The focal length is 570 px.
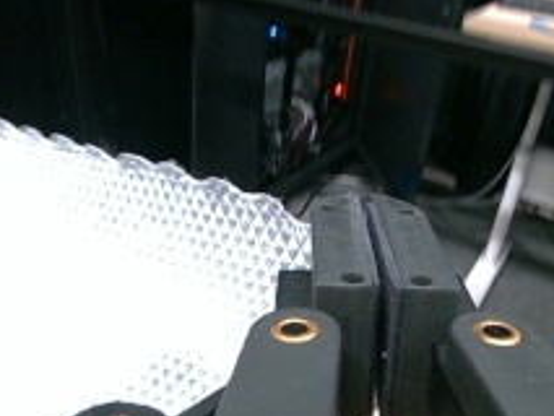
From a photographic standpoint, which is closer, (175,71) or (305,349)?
(305,349)

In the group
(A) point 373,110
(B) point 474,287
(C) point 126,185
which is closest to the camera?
(C) point 126,185

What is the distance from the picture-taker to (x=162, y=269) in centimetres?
17.6

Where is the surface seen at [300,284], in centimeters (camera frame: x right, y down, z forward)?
(0.4, 1.3, 9.2)

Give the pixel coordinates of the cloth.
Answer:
[1, 289]

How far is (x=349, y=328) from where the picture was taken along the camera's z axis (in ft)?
0.262

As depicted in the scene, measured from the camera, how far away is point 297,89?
185.7 cm

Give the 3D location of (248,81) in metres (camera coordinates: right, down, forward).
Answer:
(-0.072, -0.328, 1.494)

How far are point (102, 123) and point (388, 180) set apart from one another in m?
0.832

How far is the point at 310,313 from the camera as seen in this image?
0.244ft

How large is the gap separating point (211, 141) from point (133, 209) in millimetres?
1296

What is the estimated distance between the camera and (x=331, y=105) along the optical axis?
1.972 meters

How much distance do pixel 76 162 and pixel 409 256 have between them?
13.7 centimetres

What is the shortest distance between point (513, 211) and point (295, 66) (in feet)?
2.647

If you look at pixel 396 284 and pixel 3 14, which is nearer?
pixel 396 284

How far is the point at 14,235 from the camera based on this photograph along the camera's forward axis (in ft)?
0.641

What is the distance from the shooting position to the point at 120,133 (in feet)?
5.099

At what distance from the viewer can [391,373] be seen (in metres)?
0.081
